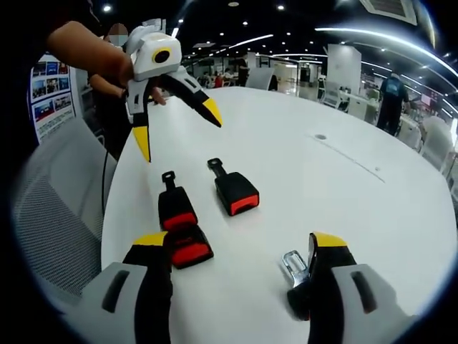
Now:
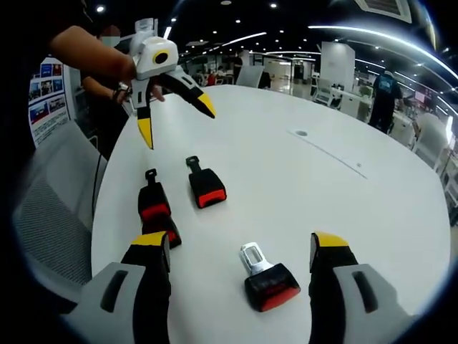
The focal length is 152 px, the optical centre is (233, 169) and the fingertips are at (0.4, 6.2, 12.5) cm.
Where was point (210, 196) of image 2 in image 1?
[242, 202]
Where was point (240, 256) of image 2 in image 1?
[279, 265]
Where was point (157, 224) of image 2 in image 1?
[186, 235]
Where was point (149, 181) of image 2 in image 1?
[168, 185]
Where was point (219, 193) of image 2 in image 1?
[252, 199]
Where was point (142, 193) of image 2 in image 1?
[161, 199]
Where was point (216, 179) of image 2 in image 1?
[247, 184]
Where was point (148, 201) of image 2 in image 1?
[170, 209]
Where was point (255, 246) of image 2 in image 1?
[295, 254]
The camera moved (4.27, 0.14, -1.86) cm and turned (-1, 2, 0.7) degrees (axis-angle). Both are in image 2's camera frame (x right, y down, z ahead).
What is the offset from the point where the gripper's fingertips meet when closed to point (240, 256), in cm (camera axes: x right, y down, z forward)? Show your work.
In image 1: (279, 265)
Lens distortion: too large to triangulate
Depth by eye ≈ 16.9 cm
Right of the camera ≈ 0.8 cm
Down from the camera ≈ 11.0 cm
From the fingertips = (right, down, depth) - fingertips = (0.8, 11.0, 16.9) - (0.4, 6.2, 12.5) = (0.4, 4.8, 4.4) cm
Between the fingers? no
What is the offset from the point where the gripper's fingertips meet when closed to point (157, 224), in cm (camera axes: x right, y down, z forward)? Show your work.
In image 1: (186, 235)
Lens distortion: too large to triangulate
Depth by eye ≈ 17.6 cm
Right of the camera ≈ -10.2 cm
Down from the camera ≈ 7.4 cm
From the fingertips = (right, down, depth) - fingertips = (-10.2, 7.4, 17.6) - (0.4, 6.2, 12.5) = (-10.6, 1.2, 5.1) cm
Between the fingers? no
